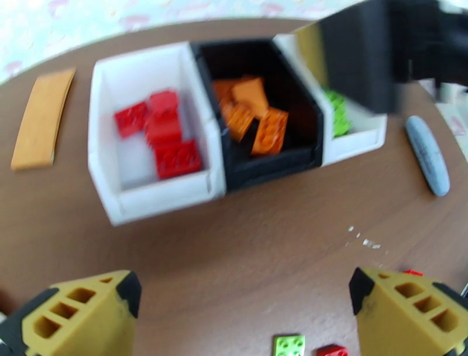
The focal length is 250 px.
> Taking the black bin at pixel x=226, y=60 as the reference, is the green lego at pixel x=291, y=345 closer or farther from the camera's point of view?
closer
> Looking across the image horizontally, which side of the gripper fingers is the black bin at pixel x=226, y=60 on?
left
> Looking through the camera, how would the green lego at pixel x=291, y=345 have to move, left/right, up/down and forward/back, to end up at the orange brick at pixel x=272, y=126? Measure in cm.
1.5 left, 23.6 up, 9.4 forward
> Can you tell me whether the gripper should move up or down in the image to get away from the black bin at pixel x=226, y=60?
down
